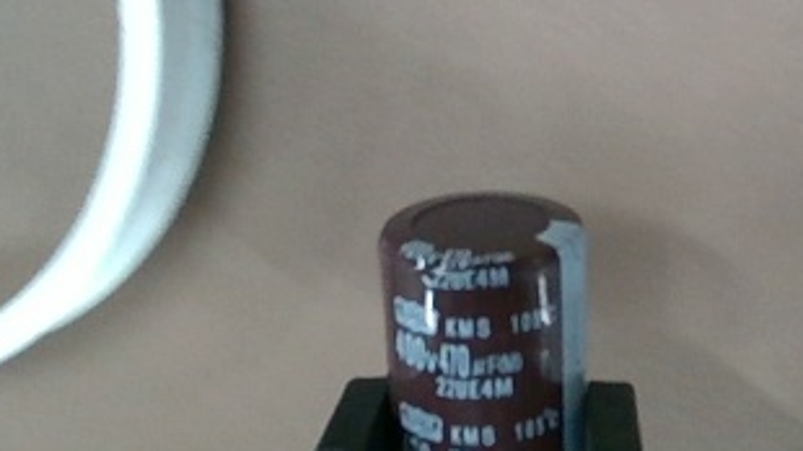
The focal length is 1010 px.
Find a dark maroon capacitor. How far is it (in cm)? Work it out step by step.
Position in the image: (480, 270)
Opposite edges: (389, 374), (584, 374)
Apparent span = 584 − 389 = 195 px
Physical span ≈ 2.8 cm
Depth = focal length × physical span / apparent span = 1010 × 2.8 / 195 = 14.5 cm
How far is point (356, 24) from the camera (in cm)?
20.1
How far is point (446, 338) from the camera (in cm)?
13.8
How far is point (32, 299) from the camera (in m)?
0.190
